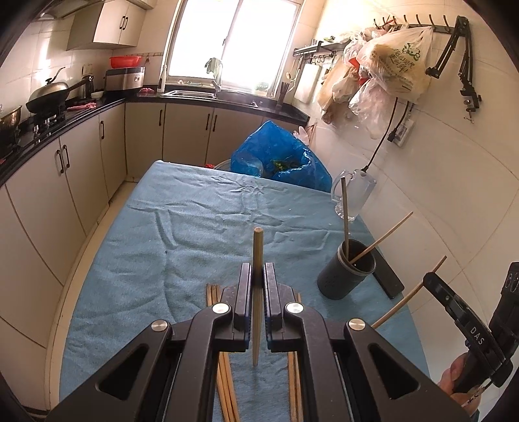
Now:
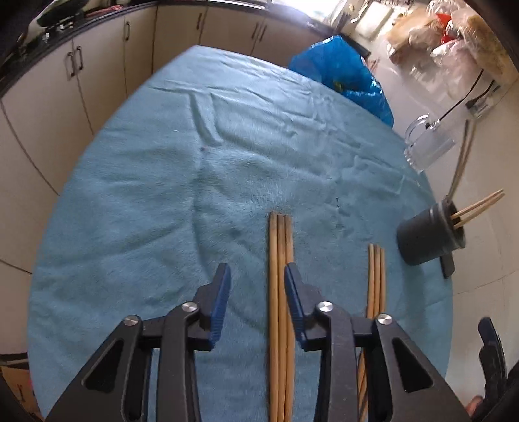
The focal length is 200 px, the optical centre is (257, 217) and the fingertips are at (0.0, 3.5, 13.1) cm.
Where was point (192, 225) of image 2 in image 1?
[164, 295]
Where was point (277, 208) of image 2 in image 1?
[211, 281]
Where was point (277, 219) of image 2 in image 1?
[211, 287]
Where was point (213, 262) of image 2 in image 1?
[177, 312]
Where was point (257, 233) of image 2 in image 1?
[200, 296]
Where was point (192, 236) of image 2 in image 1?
[165, 300]
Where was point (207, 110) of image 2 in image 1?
[166, 224]
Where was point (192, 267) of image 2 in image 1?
[166, 316]
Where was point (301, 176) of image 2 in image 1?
[229, 259]
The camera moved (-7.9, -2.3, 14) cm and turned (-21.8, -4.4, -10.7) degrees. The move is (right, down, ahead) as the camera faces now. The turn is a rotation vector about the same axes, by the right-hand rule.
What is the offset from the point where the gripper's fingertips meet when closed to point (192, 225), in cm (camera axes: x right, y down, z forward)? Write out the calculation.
Match in image 1: (164, 295)
Lens distortion: too large to triangulate
Depth by eye ≈ 16.5 cm
Right of the camera ≈ -5.6 cm
Down from the camera ≈ 0.7 cm
Offset = (right, down, depth) − fingertips = (-5.6, 0.7, 16.5) − (0.0, 3.5, 13.1) = (-5.6, -2.8, 3.4) cm
Would the fingertips close on that exact spot? no
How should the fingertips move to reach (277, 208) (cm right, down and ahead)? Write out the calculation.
Match in image 1: (211, 281)
Lens distortion: too large to triangulate
Depth by eye ≈ 20.0 cm
Right of the camera = (x − centre x) × depth / focal length = (277 − 257) × 20.0 / 200 = 2.0 cm
Down from the camera = (y − centre y) × depth / focal length = (208 − 217) × 20.0 / 200 = -0.9 cm
Offset = (right, down, depth) − fingertips = (2.0, -0.9, 20.0) − (0.0, 3.5, 13.1) = (2.0, -4.4, 6.9) cm
Would the fingertips close on that exact spot? no
